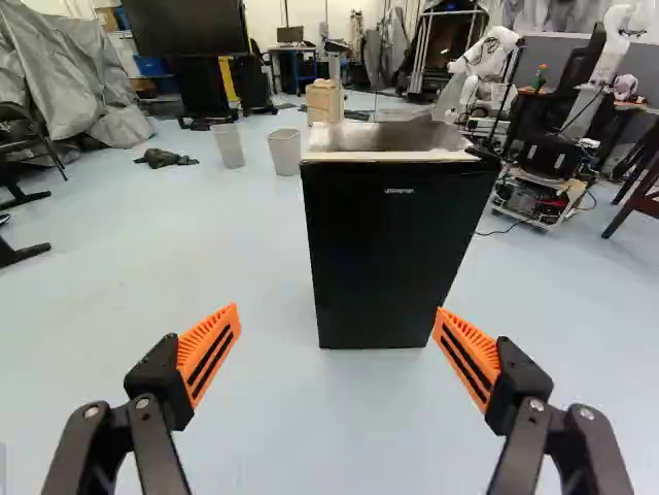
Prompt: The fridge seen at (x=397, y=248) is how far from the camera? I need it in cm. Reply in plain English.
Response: Roughly 70.8 centimetres from the viewpoint.

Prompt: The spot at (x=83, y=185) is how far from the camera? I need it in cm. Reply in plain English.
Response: Roughly 238.0 centimetres from the viewpoint.

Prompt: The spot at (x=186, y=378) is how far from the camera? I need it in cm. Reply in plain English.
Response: Roughly 11.7 centimetres from the viewpoint.

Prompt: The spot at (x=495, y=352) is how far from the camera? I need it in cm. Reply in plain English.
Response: Roughly 12.8 centimetres from the viewpoint.

